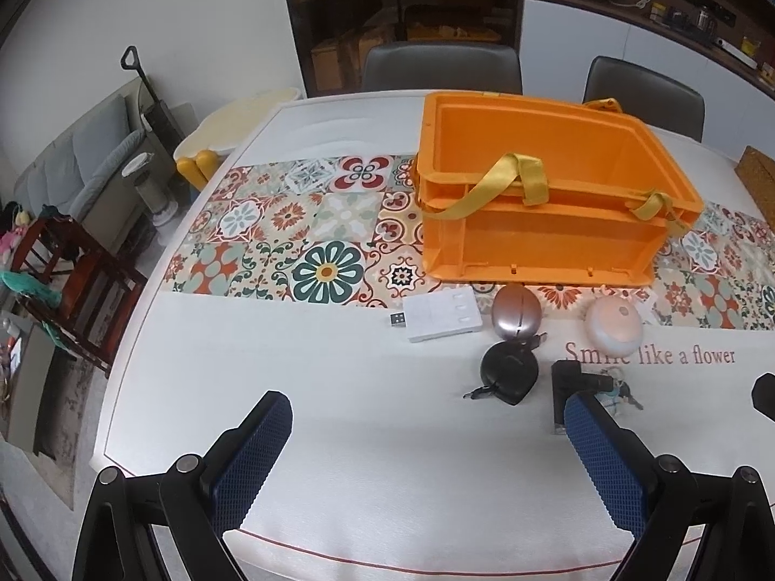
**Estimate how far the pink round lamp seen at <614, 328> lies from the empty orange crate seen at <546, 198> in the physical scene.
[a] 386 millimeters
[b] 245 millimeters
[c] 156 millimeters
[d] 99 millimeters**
[c]

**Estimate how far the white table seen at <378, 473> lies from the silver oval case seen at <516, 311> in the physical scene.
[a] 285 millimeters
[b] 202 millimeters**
[b]

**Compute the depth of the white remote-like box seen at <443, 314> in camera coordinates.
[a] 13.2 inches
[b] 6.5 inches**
[a]

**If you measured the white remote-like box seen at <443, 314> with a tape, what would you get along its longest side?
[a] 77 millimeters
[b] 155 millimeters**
[a]

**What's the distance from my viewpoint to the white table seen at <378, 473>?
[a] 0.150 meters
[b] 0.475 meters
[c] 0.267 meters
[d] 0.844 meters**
[c]

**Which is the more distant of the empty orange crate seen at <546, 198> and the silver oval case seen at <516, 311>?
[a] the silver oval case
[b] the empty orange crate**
[a]

